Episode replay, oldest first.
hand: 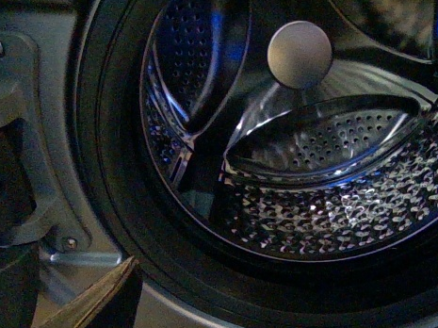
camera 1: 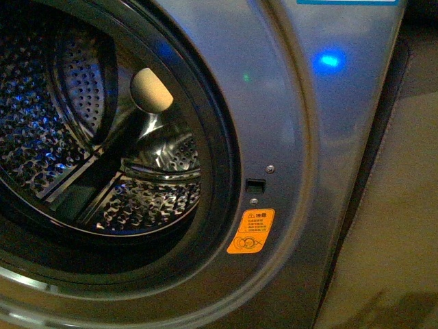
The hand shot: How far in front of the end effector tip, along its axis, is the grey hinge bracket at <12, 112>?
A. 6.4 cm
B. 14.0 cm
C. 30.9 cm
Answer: B
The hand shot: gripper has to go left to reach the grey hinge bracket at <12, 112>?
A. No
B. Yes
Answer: B
